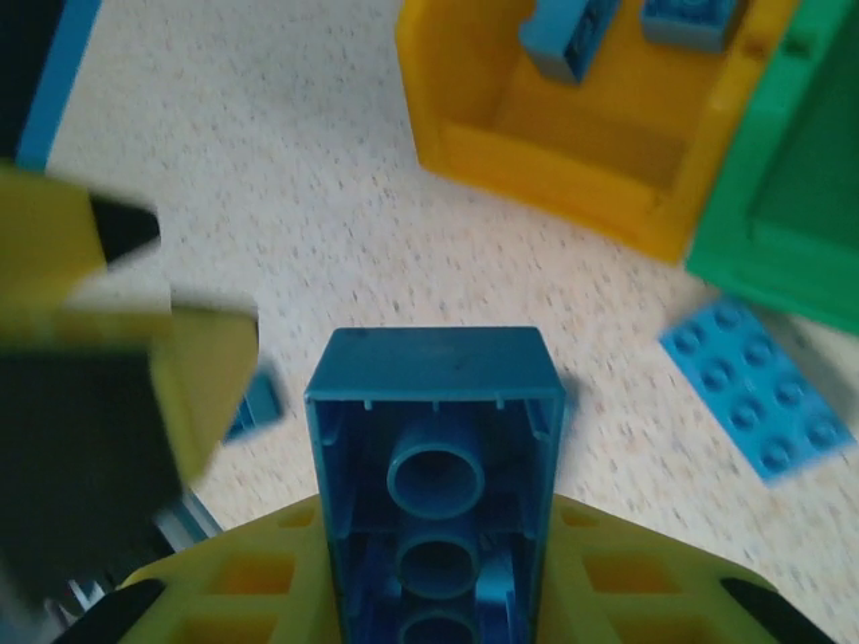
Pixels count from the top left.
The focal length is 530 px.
[request] Estimate the actual length of the blue brick at (x=756, y=392). Give it in mm.
[reply] I'd put the blue brick at (x=756, y=392) at 61 mm.
[request] Looking at the blue brick at (x=756, y=392), how wide is it in mm?
[reply] Maybe 32 mm.
[request] What depth does the camera see the blue brick at (x=756, y=392) at in mm?
[reply] That's 183 mm.
[request] Measure how far the orange-yellow container at (x=619, y=153) and the blue brick at (x=756, y=392) are from each other. Give it in mm.
[reply] 111 mm or so.
